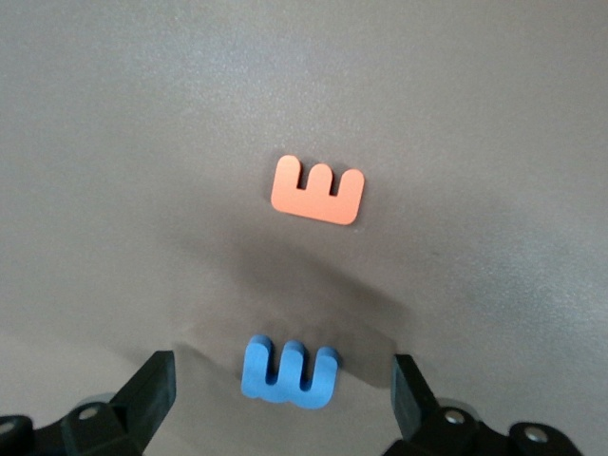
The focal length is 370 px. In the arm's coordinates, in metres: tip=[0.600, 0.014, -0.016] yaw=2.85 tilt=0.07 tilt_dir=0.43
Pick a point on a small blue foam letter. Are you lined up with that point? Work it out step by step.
Small blue foam letter: pixel (286, 387)
Spot straight below the gripper: (283, 371)
Offset right in the picture ≈ 0.003 m
Offset up in the picture ≈ 0.004 m
Picture right, in the arm's axes = (cos(yaw), sin(yaw)) = (cos(2.85), sin(2.85)) = (-0.958, 0.287)
Picture up, in the arm's axes = (-sin(yaw), cos(yaw)) = (-0.287, -0.958)
Move = offset right · picture right + offset up · picture up = 0.003 · (-0.958, 0.287) + 0.004 · (-0.287, -0.958) = (-0.004, -0.003) m
Goal = tip + move = (0.600, 0.014) + (-0.004, -0.003) = (0.596, 0.011) m
Distance to move = √((-0.004)² + (-0.003)²) = 0.005 m
Lined up (within 0.02 m)? 0.005 < 0.02, so yes
